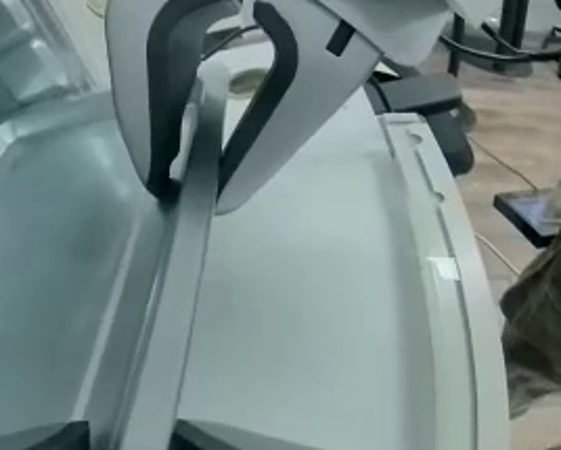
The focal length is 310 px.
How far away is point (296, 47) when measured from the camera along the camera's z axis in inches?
4.76

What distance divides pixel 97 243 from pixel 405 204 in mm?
200

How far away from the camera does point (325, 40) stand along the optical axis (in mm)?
120

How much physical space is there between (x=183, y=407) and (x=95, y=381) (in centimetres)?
5.6

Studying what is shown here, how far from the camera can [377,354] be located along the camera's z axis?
17.2 centimetres

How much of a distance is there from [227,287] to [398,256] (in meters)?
0.108

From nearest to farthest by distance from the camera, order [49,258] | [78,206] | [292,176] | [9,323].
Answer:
1. [9,323]
2. [49,258]
3. [78,206]
4. [292,176]

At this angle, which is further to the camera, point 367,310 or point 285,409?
point 367,310

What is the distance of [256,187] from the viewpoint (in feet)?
0.483

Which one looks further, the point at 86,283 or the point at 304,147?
the point at 304,147

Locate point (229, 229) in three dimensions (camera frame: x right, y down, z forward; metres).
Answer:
(-0.034, 0.003, 0.223)

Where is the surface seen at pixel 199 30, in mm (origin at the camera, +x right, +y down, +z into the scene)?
(-29, -90, 136)

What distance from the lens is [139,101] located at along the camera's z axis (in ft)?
0.399

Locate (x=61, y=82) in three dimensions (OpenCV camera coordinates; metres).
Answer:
(-0.155, -0.120, 0.198)

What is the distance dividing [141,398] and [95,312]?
5.6 centimetres

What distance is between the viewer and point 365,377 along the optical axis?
0.164 meters

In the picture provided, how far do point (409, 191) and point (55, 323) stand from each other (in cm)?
21.7

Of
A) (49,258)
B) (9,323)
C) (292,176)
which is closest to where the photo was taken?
(9,323)

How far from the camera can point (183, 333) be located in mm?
104

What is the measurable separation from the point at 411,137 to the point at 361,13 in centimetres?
13.7

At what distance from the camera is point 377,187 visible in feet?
0.805

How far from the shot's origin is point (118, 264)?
139 mm

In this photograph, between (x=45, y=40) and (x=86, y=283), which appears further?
(x=45, y=40)
